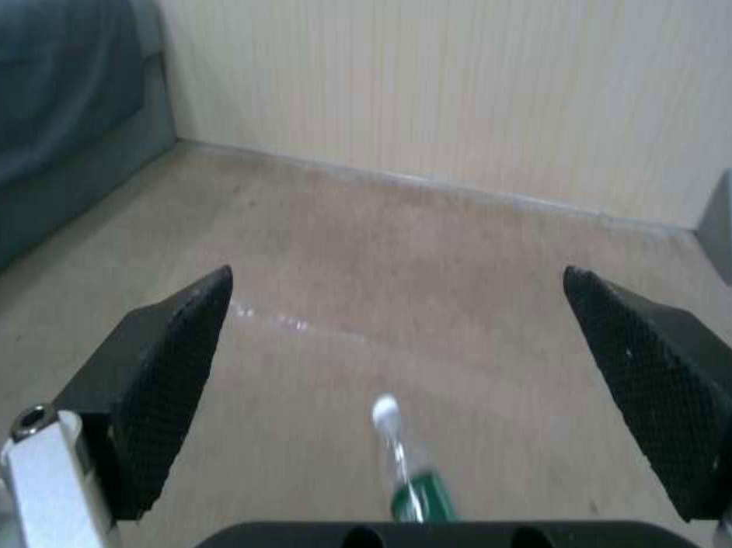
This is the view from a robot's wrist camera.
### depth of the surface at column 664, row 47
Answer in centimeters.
That's 66.7 centimeters.

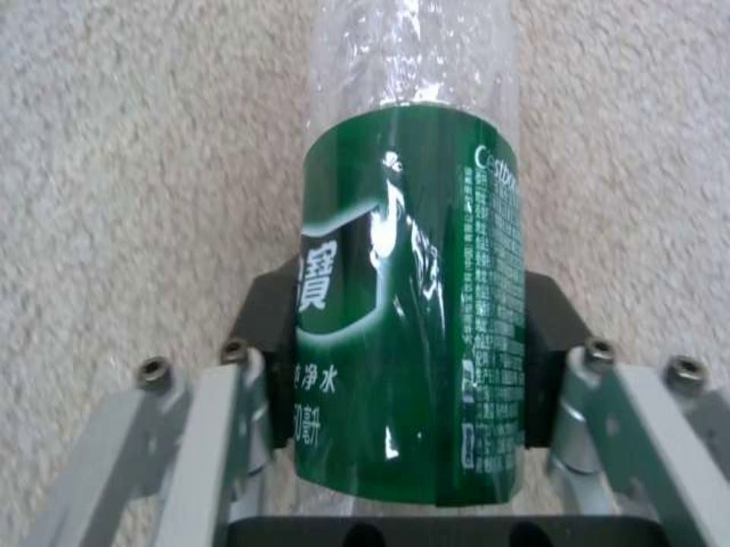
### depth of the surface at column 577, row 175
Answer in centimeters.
That's 15.7 centimeters.

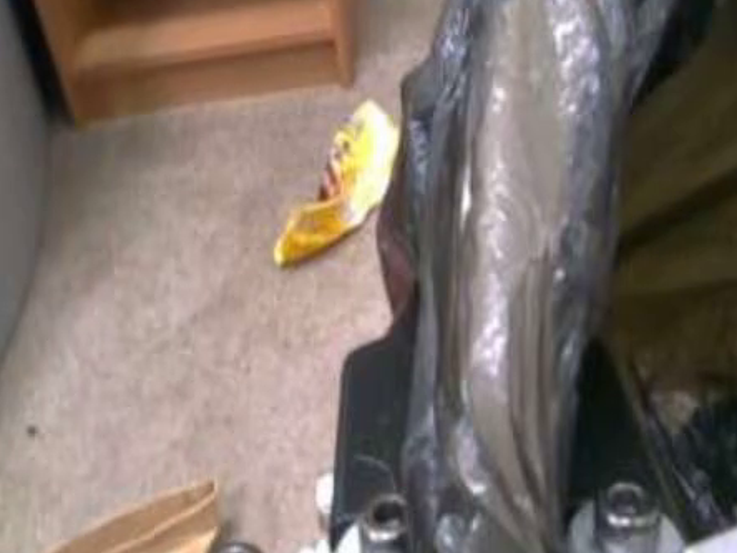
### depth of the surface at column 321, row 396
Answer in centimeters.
That's 75.5 centimeters.

